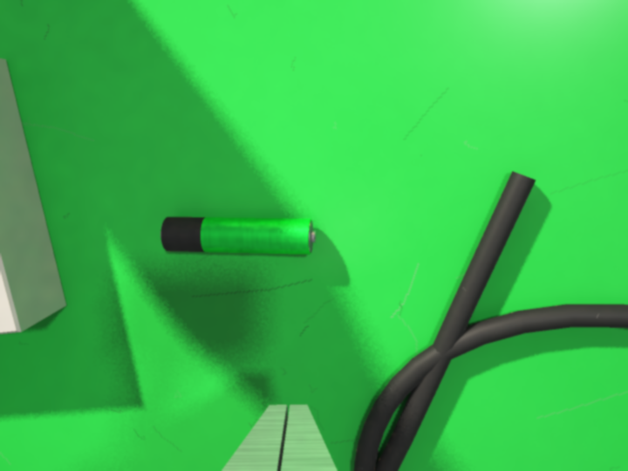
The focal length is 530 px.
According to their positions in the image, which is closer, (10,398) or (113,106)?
(113,106)

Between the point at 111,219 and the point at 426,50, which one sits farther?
the point at 111,219

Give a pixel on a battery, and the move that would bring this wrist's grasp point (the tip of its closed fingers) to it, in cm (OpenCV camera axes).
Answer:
(238,235), offset (-1.7, -4.1, 4.0)

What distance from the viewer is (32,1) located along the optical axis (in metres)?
0.156

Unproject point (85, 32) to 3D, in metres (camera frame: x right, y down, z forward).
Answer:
(-0.067, -0.060, 0.156)

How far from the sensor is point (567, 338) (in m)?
0.158

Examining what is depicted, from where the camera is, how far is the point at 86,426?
184mm

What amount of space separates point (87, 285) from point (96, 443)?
0.058 m

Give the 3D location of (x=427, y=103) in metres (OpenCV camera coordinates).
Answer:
(0.032, -0.037, 0.149)

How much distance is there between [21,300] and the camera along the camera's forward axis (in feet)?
0.505

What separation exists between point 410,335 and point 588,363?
53 millimetres

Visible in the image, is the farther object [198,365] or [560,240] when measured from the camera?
[198,365]

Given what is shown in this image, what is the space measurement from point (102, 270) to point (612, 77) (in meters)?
0.160

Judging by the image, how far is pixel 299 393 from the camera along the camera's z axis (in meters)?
0.172

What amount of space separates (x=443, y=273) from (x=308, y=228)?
0.141 ft

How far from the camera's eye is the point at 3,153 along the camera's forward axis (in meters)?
0.154

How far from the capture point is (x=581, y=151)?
147 millimetres

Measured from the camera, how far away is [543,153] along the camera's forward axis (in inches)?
5.82
